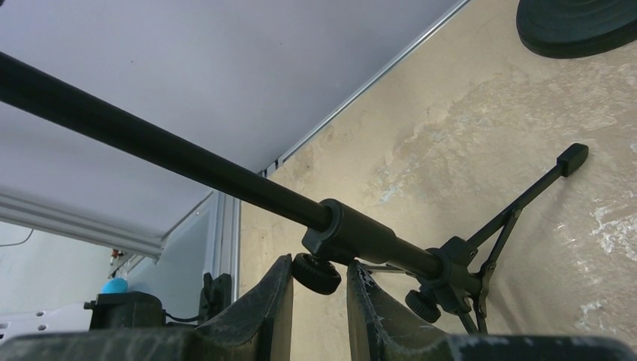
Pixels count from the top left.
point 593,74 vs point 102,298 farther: point 102,298
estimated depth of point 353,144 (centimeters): 35.9
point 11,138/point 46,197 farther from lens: point 46,197
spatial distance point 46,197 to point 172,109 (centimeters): 33.3
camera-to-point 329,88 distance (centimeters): 50.2
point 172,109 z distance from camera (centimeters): 52.0
